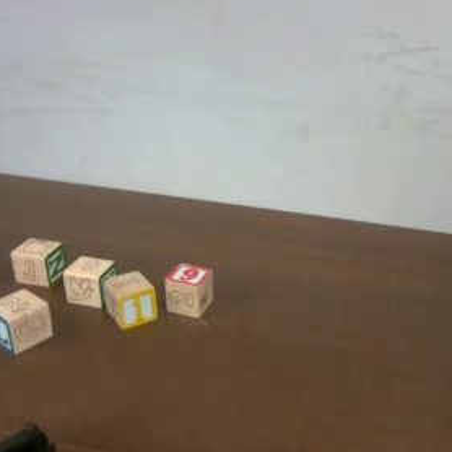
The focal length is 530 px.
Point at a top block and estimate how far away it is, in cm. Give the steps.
Location: (39, 259)
Endpoints: (39, 239), (39, 285)
Size in the image = 285 − 239 = 46 px
Actual size ≈ 3.9 cm
Depth = focal length × actual size / size in the image = 530 × 3.9 / 46 = 44.9 cm
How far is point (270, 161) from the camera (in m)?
0.612
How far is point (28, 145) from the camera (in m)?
0.645
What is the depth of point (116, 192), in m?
0.646
